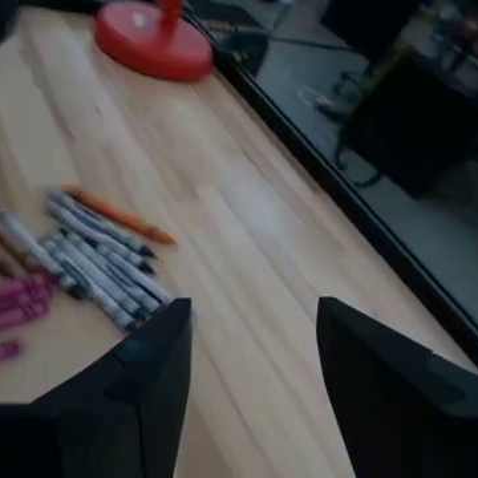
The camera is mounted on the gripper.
**How far is the orange crayon at column 134, row 223 displaced sideways from the gripper fingers? [mm] Answer in a sentence.**
In the left-right direction, the orange crayon at column 134, row 223 is displaced from the claw by 72 millimeters left.

**I'd like the distance from the camera to the orange crayon at column 134, row 223. [mm] Answer in a sentence.**
In this image, the depth of the orange crayon at column 134, row 223 is roughly 326 millimeters.

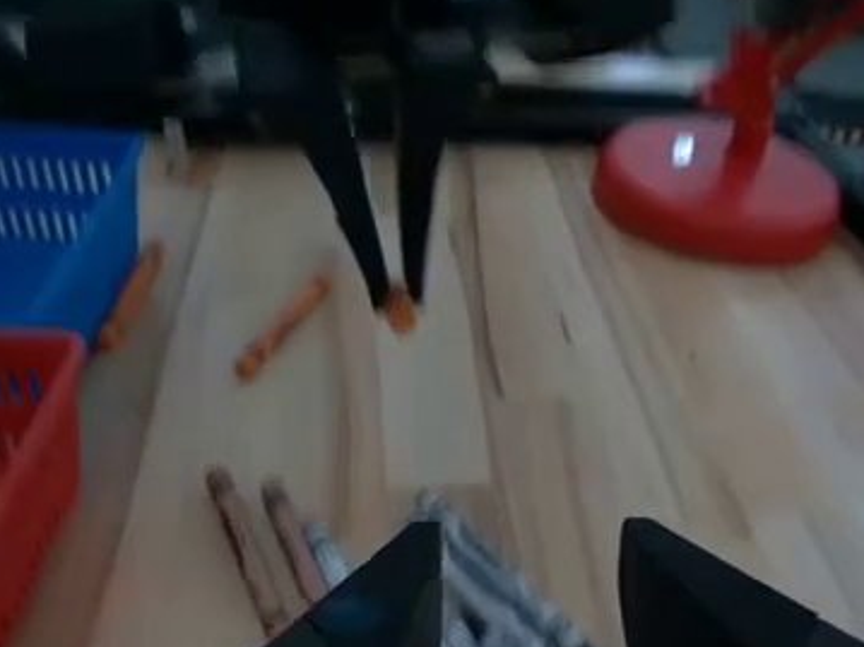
**How far is the crayon at column 220, row 484 displaced sideways from the gripper fingers? [mm] Answer in a sentence.**
In the left-right direction, the crayon at column 220, row 484 is displaced from the claw by 97 millimeters left.

**I'd like the distance from the camera to the crayon at column 220, row 484. [mm] Answer in a sentence.**
In this image, the depth of the crayon at column 220, row 484 is roughly 283 millimeters.

